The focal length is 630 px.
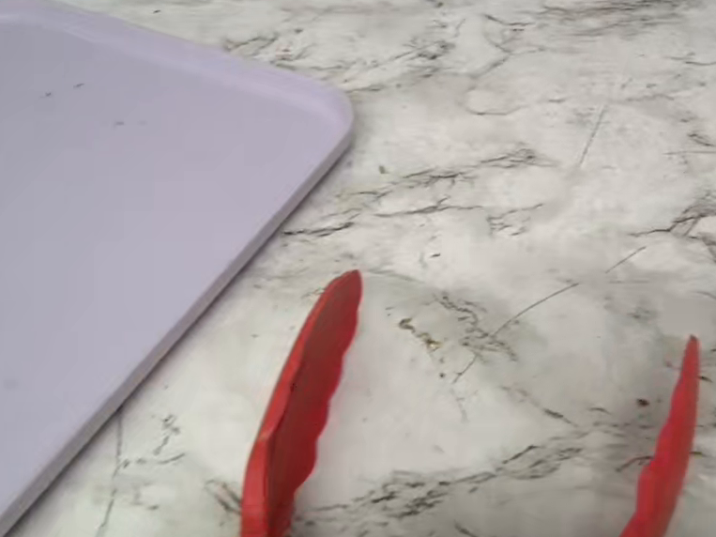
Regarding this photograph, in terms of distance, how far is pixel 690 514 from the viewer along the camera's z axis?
0.581 feet

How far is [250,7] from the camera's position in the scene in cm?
41.6

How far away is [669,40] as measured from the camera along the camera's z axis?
1.160ft

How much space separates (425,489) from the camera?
195mm

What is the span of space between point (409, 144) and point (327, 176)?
4.4 cm

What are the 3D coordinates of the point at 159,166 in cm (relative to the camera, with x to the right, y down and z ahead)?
(-8.9, -4.3, 31.4)

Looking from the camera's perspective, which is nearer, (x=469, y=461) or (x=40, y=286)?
(x=469, y=461)

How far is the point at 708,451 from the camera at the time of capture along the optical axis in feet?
0.62

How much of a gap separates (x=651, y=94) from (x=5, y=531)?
32.9 centimetres

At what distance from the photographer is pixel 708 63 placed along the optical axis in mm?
335

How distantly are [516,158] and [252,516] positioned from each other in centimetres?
19.9

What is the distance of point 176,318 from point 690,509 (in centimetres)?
18.5

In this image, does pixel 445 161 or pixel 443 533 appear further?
pixel 445 161

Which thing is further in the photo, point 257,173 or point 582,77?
point 582,77

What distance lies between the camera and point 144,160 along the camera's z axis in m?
0.32

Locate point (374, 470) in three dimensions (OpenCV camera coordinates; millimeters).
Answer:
(7, 61, 203)

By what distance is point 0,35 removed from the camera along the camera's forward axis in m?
0.41

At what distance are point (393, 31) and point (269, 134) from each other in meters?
0.12

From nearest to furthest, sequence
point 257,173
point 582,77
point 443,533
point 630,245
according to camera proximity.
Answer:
point 443,533 → point 630,245 → point 257,173 → point 582,77

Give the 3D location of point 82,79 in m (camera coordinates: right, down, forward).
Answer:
(-0.143, -0.093, 0.371)

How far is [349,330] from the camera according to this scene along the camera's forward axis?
232mm

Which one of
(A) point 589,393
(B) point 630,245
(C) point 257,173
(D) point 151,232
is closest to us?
(A) point 589,393

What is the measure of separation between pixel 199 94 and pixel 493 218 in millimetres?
172
